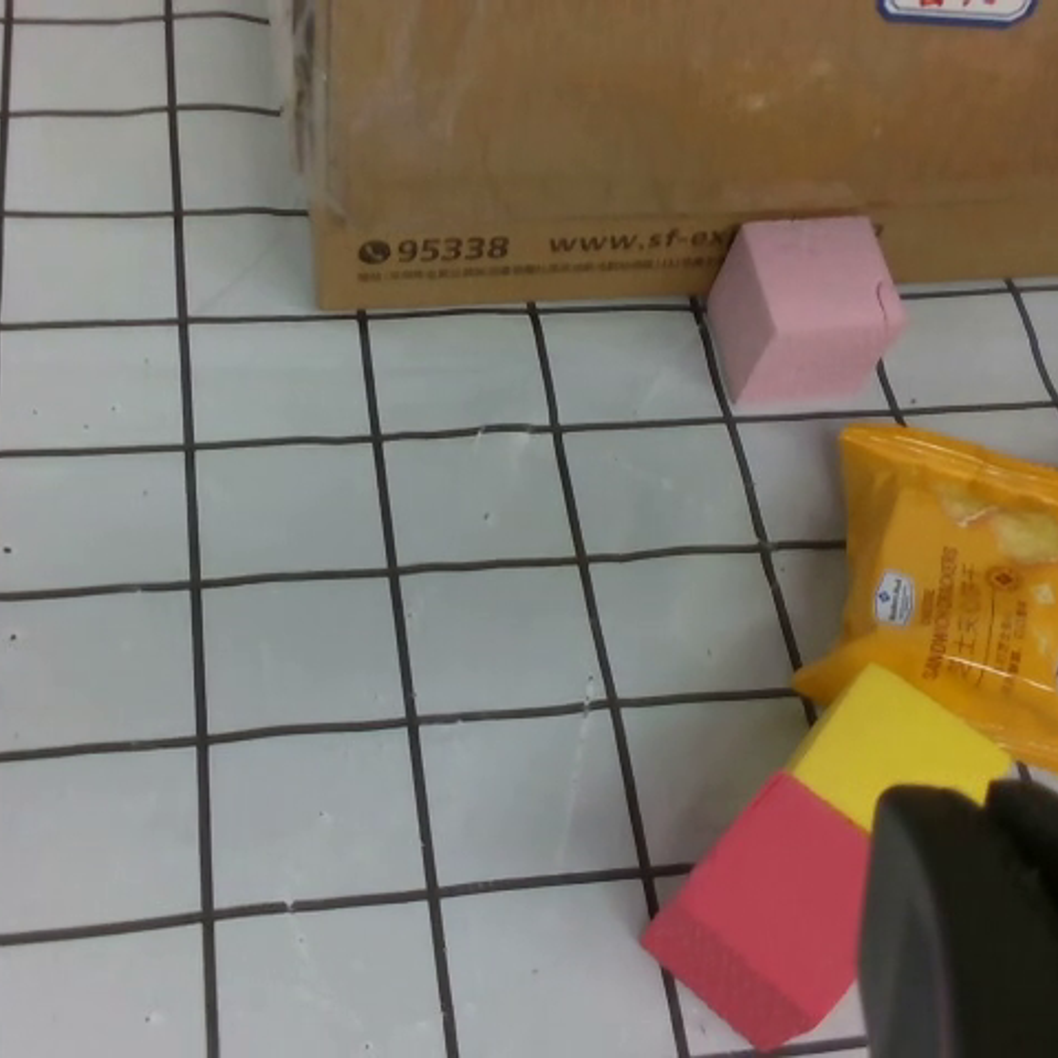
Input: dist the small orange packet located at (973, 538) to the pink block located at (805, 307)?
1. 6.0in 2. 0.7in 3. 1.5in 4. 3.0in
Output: 4. 3.0in
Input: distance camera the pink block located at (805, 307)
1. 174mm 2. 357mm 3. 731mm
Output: 2. 357mm
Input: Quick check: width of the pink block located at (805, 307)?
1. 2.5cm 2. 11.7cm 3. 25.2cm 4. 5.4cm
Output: 4. 5.4cm
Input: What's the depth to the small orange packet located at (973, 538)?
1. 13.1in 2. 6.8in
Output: 1. 13.1in
